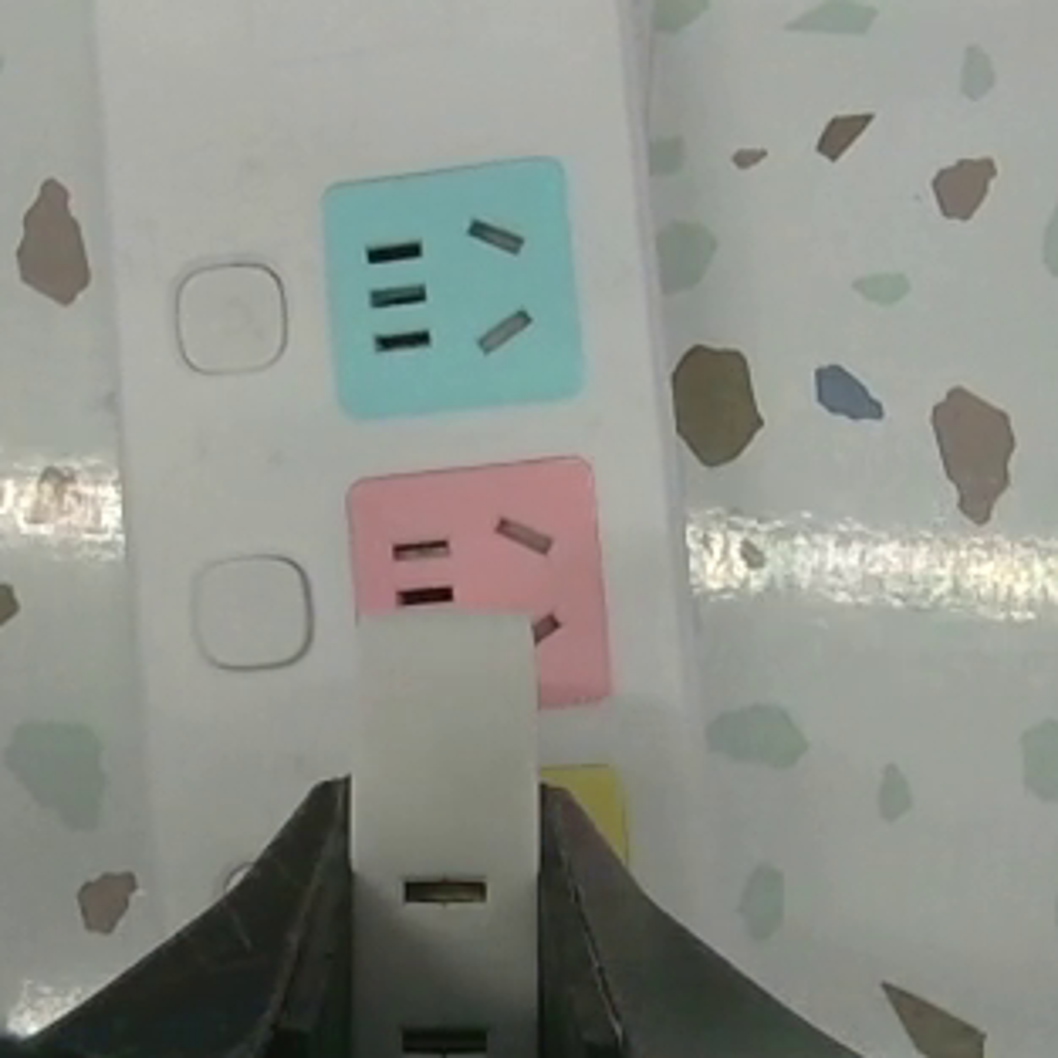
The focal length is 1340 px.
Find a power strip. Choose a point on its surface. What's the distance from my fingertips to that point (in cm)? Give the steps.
Where the fingertips would meet: pixel (446, 822), depth ≈ 14.9 cm
Power strip: pixel (390, 363), depth ≈ 18.3 cm
Forward = object depth - fingertip depth = 18.3 - 14.9 = 3.4 cm
Right of the fingertips ≈ -0.8 cm
Down from the fingertips ≈ -5.9 cm
Distance = √(forward² + right² + down²) = √(3.4² + (-0.8)² + (-5.9)²) = 6.9 cm
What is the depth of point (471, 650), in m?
0.12
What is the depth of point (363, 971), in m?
0.09
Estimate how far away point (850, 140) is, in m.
0.21
